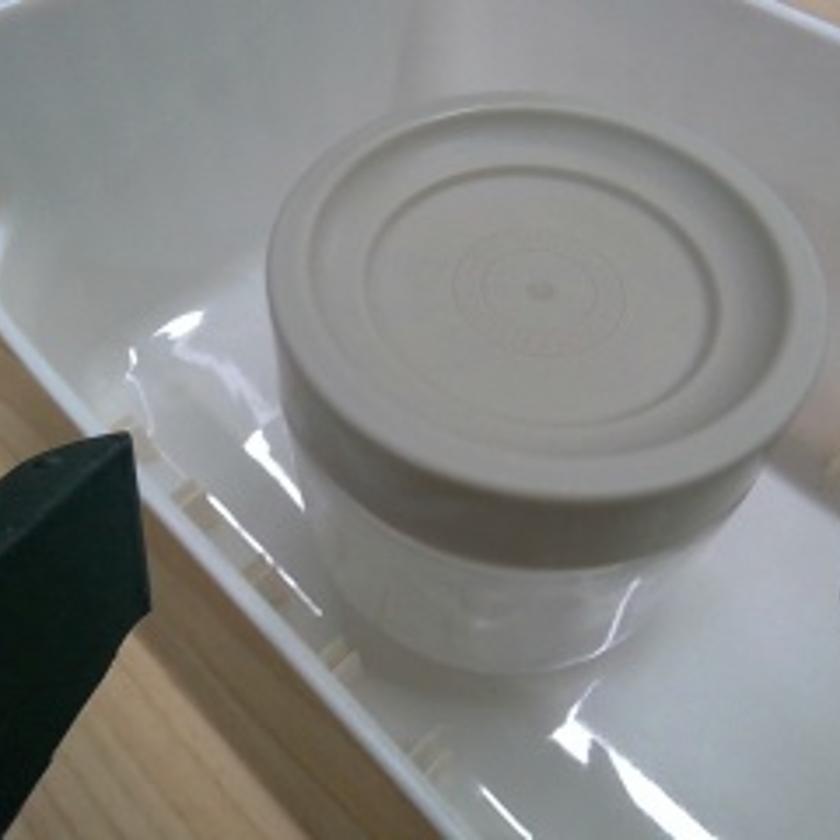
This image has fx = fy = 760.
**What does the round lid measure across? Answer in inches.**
3.0 inches.

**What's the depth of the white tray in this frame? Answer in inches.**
7.0 inches.

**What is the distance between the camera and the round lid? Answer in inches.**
4.5 inches.

